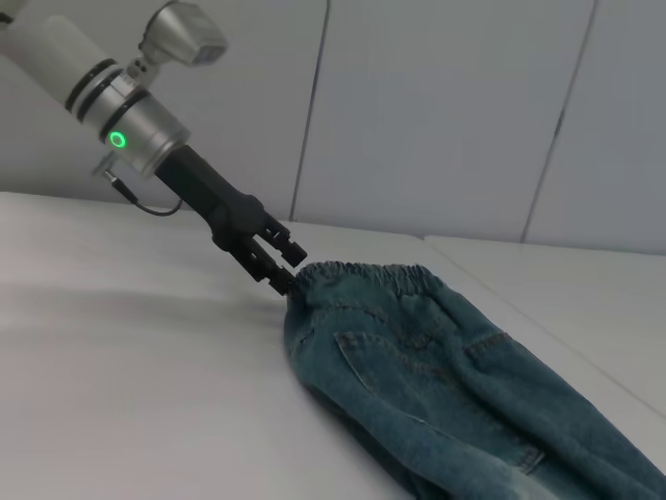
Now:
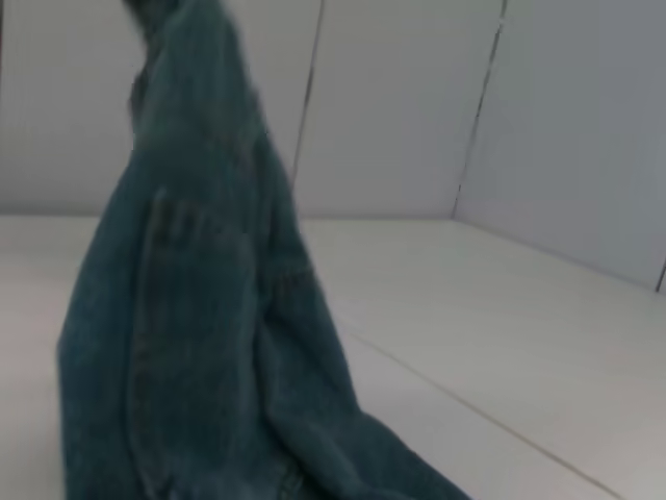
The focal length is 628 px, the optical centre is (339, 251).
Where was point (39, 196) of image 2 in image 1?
[328, 208]
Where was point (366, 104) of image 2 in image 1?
[613, 138]
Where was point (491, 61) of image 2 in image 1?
out of view
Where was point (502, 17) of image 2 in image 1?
out of view
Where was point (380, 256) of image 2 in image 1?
[613, 284]
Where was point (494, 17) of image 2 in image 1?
out of view
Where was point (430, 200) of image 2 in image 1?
out of view
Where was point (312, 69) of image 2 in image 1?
[562, 106]
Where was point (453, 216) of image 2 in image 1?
out of view
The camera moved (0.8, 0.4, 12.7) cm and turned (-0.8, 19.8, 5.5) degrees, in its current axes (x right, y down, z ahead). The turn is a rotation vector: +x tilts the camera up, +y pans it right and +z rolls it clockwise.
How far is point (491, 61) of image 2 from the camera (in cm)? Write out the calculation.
Match in image 1: out of view, so can't triangulate
Depth ≈ 101.4 cm
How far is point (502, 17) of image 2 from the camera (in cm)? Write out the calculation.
Match in image 1: out of view, so can't triangulate
Depth ≈ 98.6 cm
